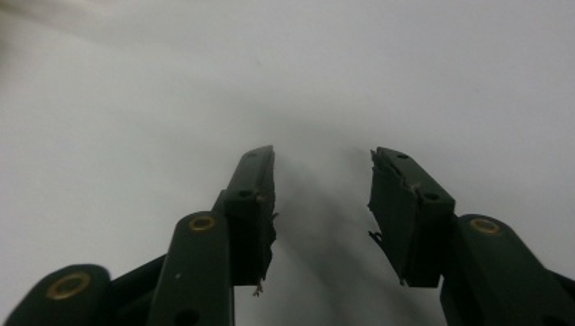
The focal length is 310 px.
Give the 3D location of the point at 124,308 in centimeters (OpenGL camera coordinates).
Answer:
(-3.3, -2.9, -6.3)

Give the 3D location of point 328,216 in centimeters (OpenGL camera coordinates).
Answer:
(1.7, -2.2, -12.9)

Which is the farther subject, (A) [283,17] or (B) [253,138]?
(A) [283,17]

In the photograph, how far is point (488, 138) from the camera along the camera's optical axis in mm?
139

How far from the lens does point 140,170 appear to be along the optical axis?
13.6 centimetres

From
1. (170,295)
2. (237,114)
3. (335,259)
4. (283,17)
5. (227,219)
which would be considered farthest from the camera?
(283,17)

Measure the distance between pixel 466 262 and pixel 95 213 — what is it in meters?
0.136

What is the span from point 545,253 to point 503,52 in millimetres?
100

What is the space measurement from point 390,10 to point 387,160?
0.380ft

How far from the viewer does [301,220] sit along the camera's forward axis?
12.9 cm

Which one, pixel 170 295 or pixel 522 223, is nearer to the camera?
pixel 170 295

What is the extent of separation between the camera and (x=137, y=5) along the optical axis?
0.167 m

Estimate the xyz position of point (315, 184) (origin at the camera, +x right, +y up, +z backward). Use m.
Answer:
(0.012, -0.009, -0.134)

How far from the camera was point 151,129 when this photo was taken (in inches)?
5.60

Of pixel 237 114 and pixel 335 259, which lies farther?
pixel 237 114

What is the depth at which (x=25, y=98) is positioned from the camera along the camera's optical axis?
0.148 meters

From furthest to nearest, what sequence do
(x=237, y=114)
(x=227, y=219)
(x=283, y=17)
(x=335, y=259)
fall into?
(x=283, y=17)
(x=237, y=114)
(x=335, y=259)
(x=227, y=219)

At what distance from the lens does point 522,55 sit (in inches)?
6.17

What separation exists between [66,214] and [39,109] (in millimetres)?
53

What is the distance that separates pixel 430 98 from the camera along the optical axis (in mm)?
147

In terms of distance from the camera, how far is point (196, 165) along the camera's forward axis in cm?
13.7

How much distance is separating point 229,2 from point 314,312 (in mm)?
158

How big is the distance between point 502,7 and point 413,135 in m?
0.100
